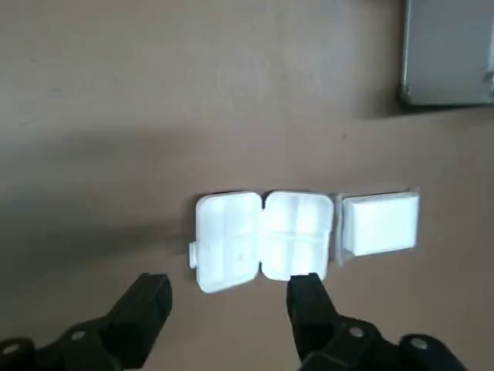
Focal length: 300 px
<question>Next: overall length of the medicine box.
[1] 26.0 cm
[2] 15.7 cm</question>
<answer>[2] 15.7 cm</answer>
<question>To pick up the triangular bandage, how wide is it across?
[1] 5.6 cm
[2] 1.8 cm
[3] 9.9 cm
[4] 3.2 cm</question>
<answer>[3] 9.9 cm</answer>
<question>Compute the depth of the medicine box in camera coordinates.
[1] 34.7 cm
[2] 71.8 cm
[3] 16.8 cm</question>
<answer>[1] 34.7 cm</answer>
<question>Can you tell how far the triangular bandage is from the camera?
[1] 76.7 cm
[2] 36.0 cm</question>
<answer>[2] 36.0 cm</answer>
